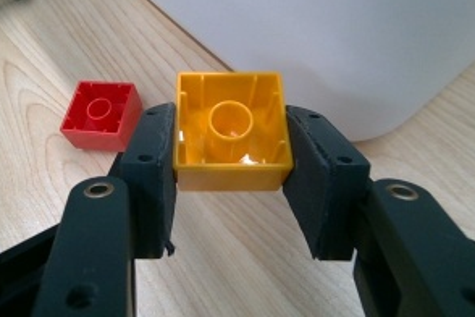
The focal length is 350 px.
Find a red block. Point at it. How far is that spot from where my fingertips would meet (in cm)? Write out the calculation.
Where the fingertips would meet: pixel (228, 149), depth: about 11.2 cm
Red block: pixel (105, 107), depth: about 18.5 cm
Ahead = object depth - fingertip depth = 18.5 - 11.2 = 7.3 cm
Right of the fingertips: about -5.9 cm
Down from the fingertips: about -1.7 cm
Straight-line distance = sqrt(ahead^2 + right^2 + down^2) = sqrt(7.3^2 + (-5.9)^2 + (-1.7)^2) = 9.5 cm
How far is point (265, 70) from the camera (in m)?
0.17
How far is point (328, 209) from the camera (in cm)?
7.6
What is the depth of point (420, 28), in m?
0.10
